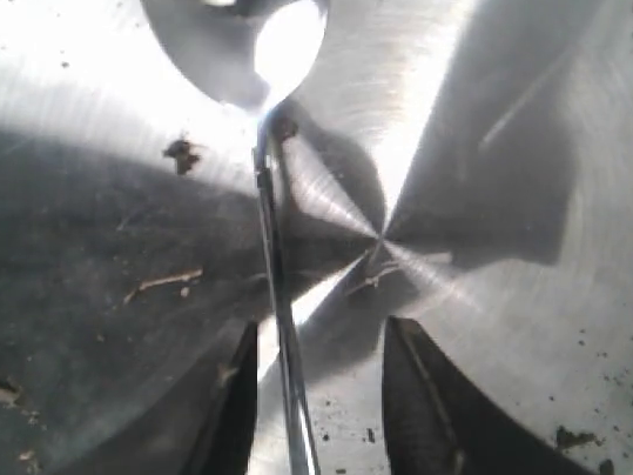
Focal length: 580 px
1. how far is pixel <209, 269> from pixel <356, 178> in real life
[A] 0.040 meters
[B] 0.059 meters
A
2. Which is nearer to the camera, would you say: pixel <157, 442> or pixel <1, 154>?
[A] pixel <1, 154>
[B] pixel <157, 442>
B
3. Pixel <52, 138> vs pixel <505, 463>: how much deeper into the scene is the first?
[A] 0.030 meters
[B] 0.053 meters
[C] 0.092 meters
B
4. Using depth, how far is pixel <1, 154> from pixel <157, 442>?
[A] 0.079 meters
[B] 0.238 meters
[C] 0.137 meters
A
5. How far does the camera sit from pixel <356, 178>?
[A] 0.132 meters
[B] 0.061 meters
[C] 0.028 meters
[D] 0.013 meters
A
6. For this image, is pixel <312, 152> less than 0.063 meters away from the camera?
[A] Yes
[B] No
B
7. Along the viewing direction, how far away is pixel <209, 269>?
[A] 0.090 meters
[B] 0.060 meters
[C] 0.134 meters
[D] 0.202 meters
C
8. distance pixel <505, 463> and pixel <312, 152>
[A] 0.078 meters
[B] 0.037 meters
A
